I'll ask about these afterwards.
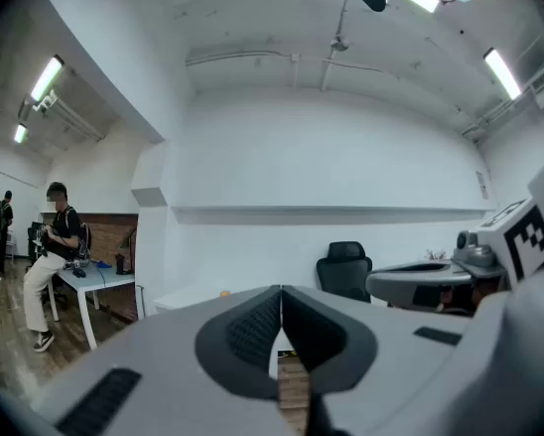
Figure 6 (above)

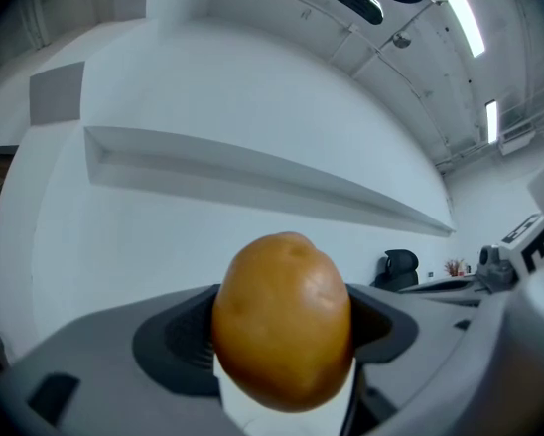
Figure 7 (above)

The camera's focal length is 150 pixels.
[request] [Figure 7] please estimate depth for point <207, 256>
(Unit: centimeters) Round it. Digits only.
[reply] 50
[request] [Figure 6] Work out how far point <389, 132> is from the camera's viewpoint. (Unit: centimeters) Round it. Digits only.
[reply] 139
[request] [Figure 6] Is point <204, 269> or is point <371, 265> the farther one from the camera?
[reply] point <204, 269>
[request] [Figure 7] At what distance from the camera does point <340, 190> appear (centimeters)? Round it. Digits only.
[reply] 73
